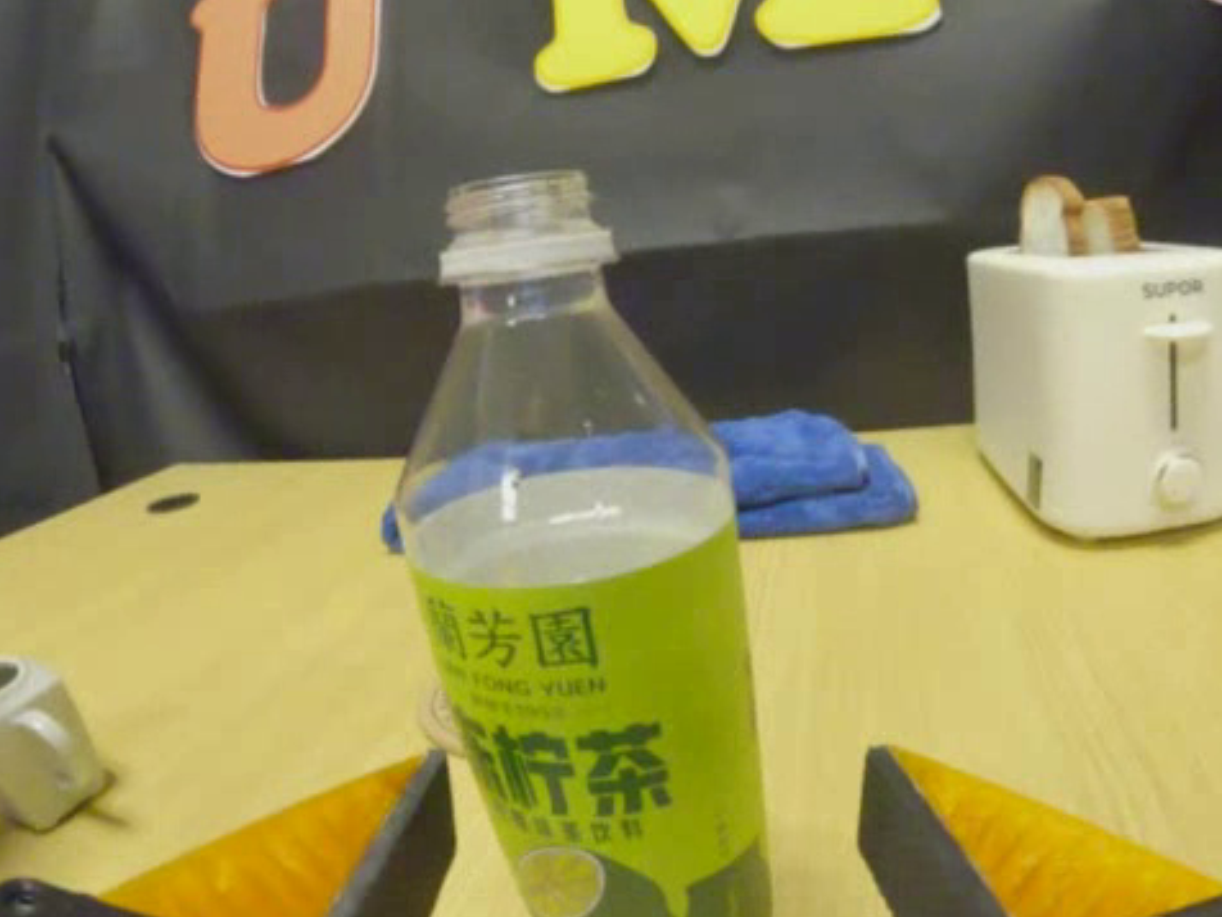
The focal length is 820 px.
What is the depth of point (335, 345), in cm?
80.5
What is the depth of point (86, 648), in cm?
37.2
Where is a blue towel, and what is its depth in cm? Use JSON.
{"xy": [817, 481], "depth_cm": 48.6}
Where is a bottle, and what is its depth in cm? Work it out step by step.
Pixel: (566, 481)
Opposite edges: (422, 616), (737, 569)
Span in pixels = √((737 − 422)² + (616 − 569)²) = 318 px
Real span ≈ 5.3 cm
Depth = focal length × real span ÷ span in pixels = 820 × 5.3 ÷ 318 = 13.7 cm
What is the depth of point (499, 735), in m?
0.13
